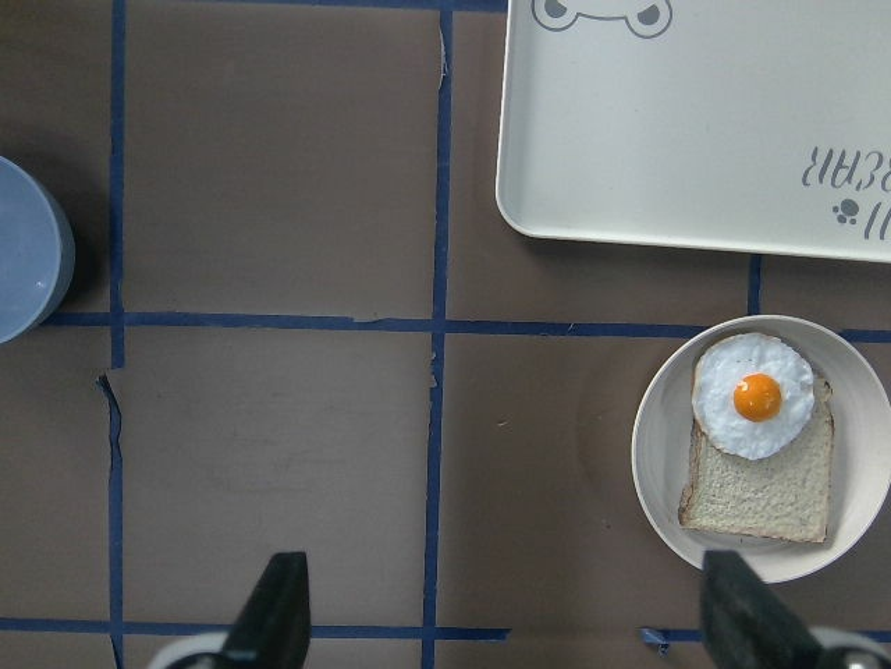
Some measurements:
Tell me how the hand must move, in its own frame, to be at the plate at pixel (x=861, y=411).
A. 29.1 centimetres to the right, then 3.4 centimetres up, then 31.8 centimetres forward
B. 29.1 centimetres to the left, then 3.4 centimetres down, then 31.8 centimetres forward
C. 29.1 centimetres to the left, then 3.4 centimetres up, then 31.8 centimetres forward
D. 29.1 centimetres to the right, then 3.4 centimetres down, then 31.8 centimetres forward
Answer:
D
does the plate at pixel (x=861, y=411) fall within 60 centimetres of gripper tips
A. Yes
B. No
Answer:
A
